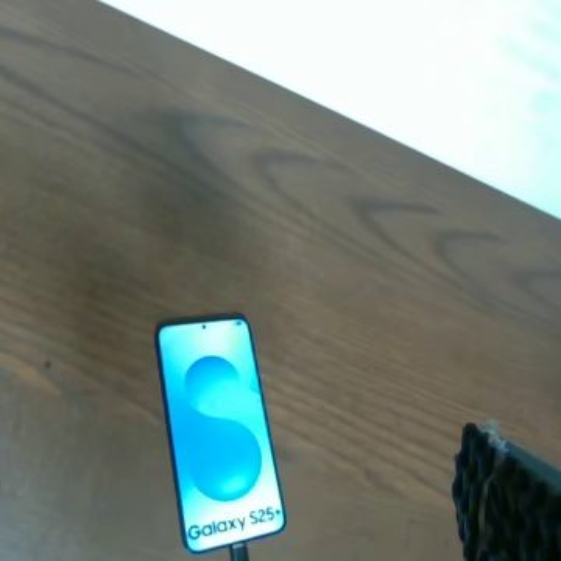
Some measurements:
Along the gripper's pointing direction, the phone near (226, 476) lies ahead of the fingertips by 18.8 centimeters.
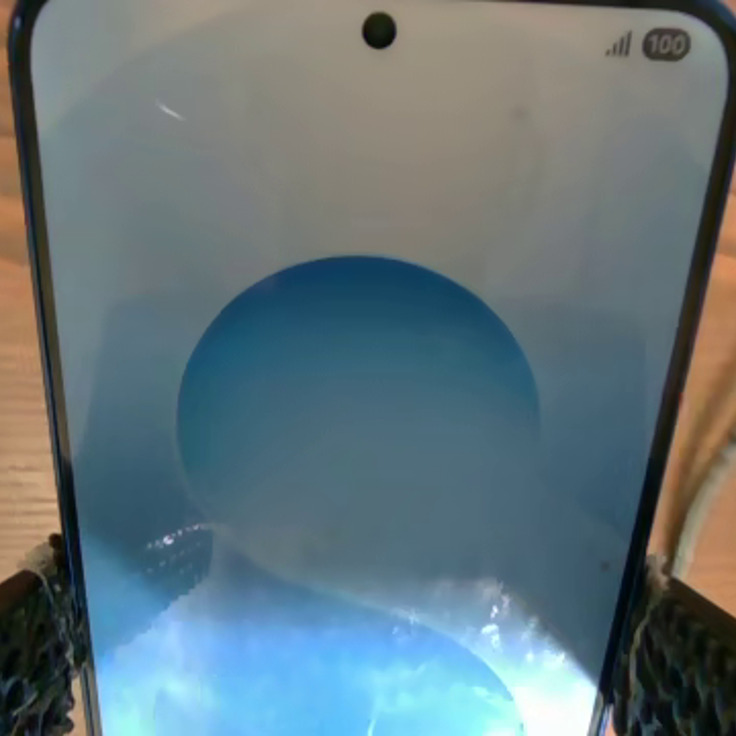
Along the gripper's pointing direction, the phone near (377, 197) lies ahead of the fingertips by 0.5 centimeters.
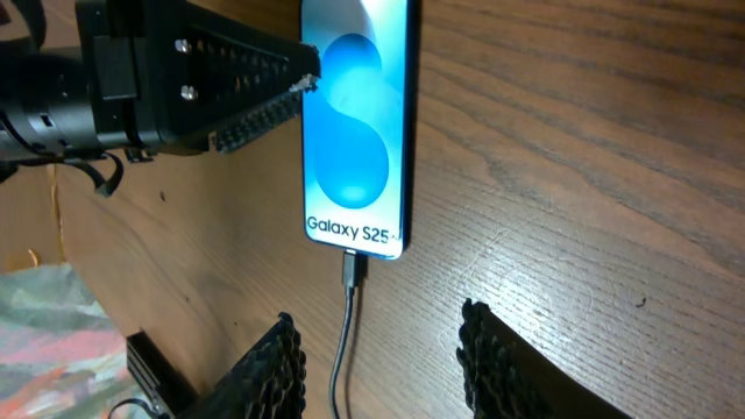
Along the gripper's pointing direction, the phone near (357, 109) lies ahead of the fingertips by 15.4 centimeters.
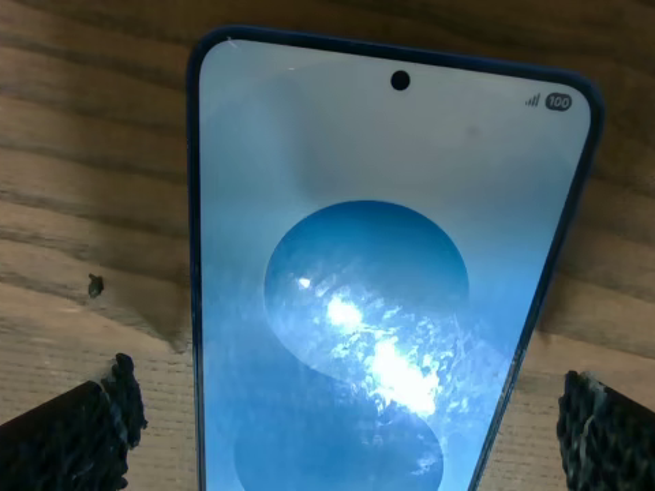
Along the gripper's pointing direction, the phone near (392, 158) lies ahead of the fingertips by 1.1 centimeters.
